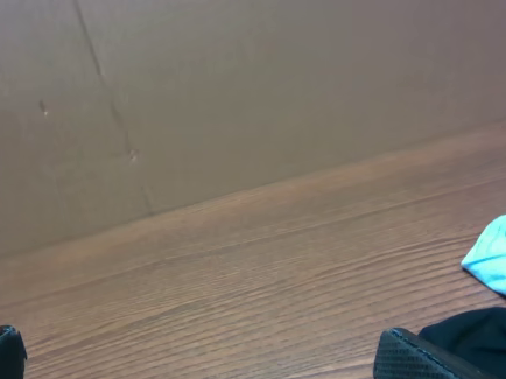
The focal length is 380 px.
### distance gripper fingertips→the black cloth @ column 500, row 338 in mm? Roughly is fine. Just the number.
278

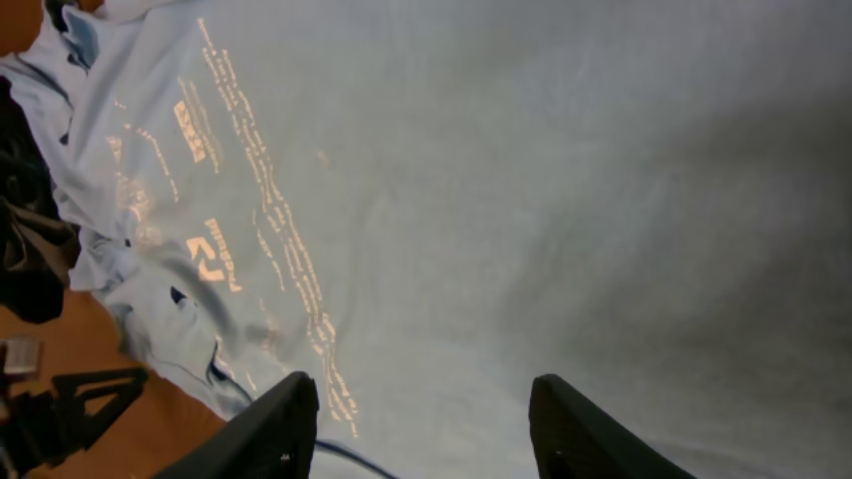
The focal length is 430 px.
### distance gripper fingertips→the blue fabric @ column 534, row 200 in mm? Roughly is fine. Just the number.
85

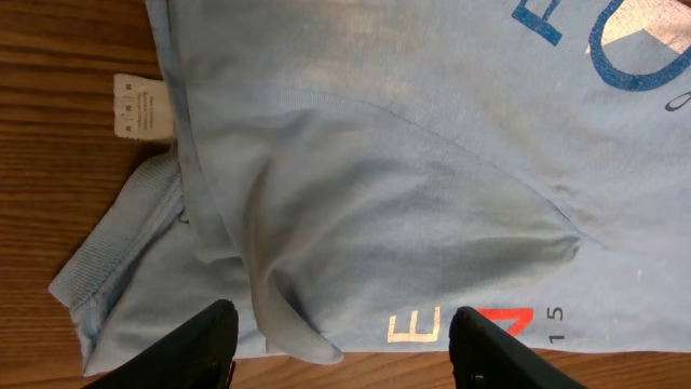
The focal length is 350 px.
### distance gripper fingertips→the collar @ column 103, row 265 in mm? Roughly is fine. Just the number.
136

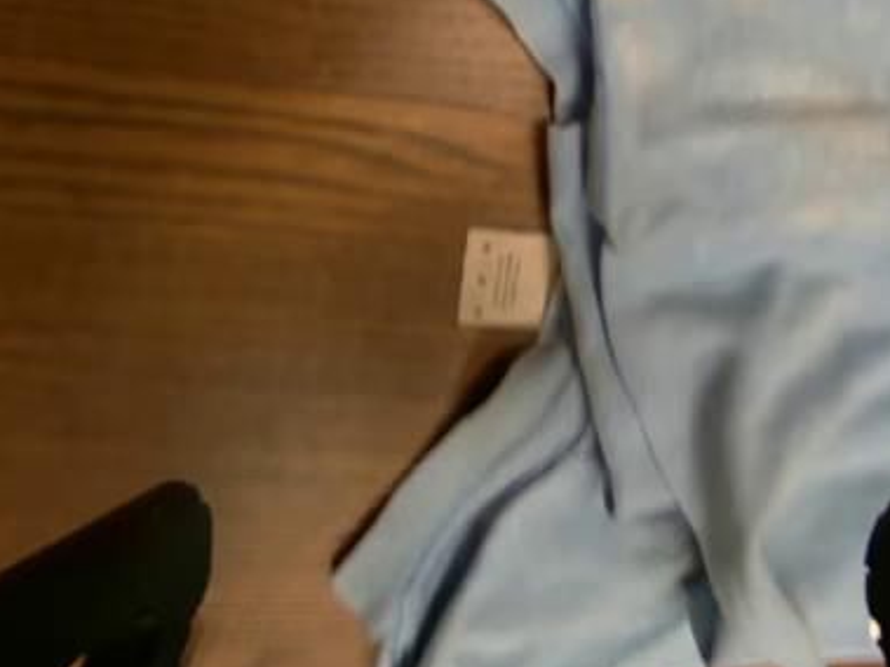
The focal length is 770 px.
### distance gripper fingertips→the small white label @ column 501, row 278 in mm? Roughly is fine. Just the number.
109

